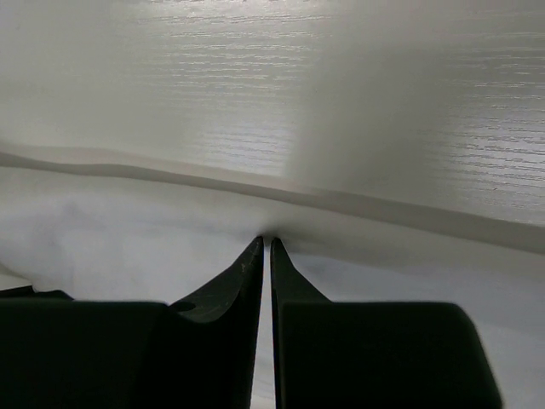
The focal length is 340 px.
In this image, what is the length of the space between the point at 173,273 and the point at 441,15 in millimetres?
173

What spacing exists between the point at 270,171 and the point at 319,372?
0.110 metres

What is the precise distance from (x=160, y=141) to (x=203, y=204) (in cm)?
3.4

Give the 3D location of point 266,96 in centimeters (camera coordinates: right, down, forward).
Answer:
(-0.5, -3.7, 11.8)

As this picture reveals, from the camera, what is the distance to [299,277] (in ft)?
0.323

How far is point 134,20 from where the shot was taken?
0.114 metres

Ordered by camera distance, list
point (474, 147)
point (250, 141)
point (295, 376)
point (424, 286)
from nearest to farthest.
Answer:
point (295, 376) → point (474, 147) → point (250, 141) → point (424, 286)

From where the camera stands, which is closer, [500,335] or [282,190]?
[282,190]

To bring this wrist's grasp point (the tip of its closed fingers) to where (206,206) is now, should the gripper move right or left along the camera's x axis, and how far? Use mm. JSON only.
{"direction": "left", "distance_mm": 28}

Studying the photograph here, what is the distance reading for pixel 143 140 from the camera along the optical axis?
0.144m

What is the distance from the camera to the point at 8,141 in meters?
0.167

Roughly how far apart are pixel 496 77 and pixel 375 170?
0.046m

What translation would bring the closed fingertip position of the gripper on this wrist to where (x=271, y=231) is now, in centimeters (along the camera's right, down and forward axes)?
(0.2, -0.6, 0.4)

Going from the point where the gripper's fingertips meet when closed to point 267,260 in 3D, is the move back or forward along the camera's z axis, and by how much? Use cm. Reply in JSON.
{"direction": "back", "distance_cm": 3.4}

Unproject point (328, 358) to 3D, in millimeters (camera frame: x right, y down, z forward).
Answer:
(4, 14, 31)

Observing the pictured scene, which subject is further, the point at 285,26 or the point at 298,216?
the point at 298,216

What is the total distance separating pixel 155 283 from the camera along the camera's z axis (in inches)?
7.96

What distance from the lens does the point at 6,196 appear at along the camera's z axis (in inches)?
7.70

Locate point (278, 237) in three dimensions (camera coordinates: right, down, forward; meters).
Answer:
(-0.001, 0.016, 0.155)

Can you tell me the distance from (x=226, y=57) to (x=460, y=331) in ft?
0.353

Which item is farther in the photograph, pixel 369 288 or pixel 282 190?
pixel 369 288

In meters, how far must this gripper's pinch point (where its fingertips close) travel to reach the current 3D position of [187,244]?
0.050

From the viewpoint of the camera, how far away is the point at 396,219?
135mm

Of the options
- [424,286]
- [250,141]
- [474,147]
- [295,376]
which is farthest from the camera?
[424,286]

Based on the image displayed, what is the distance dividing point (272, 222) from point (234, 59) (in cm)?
7.0

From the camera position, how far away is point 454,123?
0.106 metres

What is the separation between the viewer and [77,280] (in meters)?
0.226
